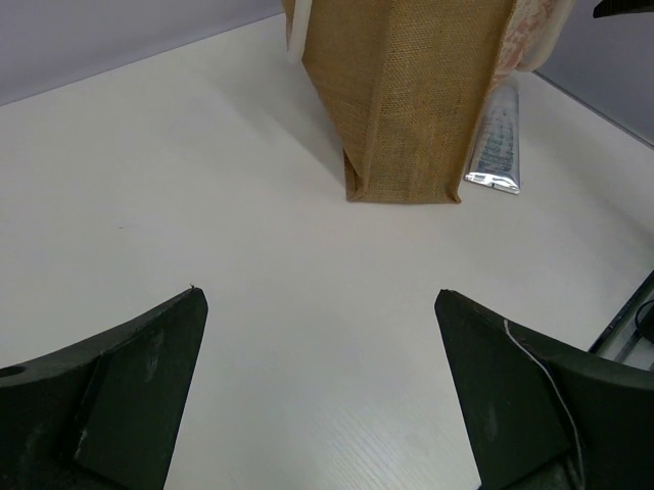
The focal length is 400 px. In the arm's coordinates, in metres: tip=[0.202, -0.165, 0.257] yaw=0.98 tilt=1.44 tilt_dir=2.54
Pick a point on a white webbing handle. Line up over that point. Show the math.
White webbing handle: pixel (300, 40)
Where the gripper would land: (299, 420)
Error right in the picture ≈ -0.020 m
Error up in the picture ≈ 0.354 m
Picture right, in the arm's axes = (cos(yaw), sin(yaw)) = (cos(0.98), sin(0.98)) = (0.557, 0.830)
Picture up, in the arm's axes = (-sin(yaw), cos(yaw)) = (-0.830, 0.557)
Move = error right · picture right + error up · picture up = -0.020 · (0.557, 0.830) + 0.354 · (-0.830, 0.557) = (-0.305, 0.181) m
New position = tip + move = (0.202, -0.165) + (-0.305, 0.181) = (-0.103, 0.016) m
Distance to move = √((-0.305)² + 0.181²) = 0.355 m
Lined up to begin with (within 0.02 m)? 0.355 ≥ 0.02, so no
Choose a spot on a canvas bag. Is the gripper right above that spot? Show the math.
Canvas bag: pixel (405, 71)
Where the gripper would land: (299, 420)
Error right in the picture ≈ 0.084 m
Error up in the picture ≈ 0.288 m
Picture right, in the arm's axes = (cos(yaw), sin(yaw)) = (cos(0.98), sin(0.98)) = (0.557, 0.830)
Picture up, in the arm's axes = (-sin(yaw), cos(yaw)) = (-0.830, 0.557)
Move = error right · picture right + error up · picture up = 0.084 · (0.557, 0.830) + 0.288 · (-0.830, 0.557) = (-0.192, 0.230) m
New position = tip + move = (0.202, -0.165) + (-0.192, 0.230) = (0.010, 0.065) m
Distance to move = √((-0.192)² + 0.230²) = 0.300 m
Lined up (within 0.02 m)? 0.300 ≥ 0.02, so no
